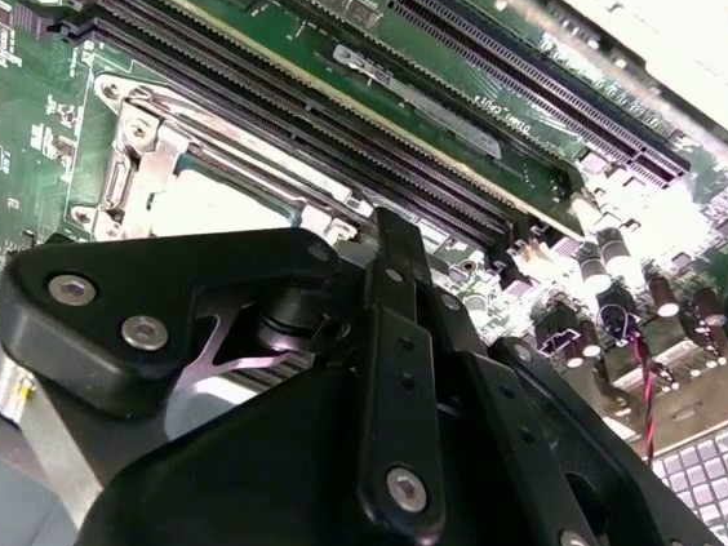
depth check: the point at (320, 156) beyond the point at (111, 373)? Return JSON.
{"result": true}
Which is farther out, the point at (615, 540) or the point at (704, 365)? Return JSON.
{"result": "point at (704, 365)"}
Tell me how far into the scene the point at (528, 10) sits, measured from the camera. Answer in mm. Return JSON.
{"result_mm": 123}
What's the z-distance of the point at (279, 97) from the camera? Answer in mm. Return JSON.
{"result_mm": 142}
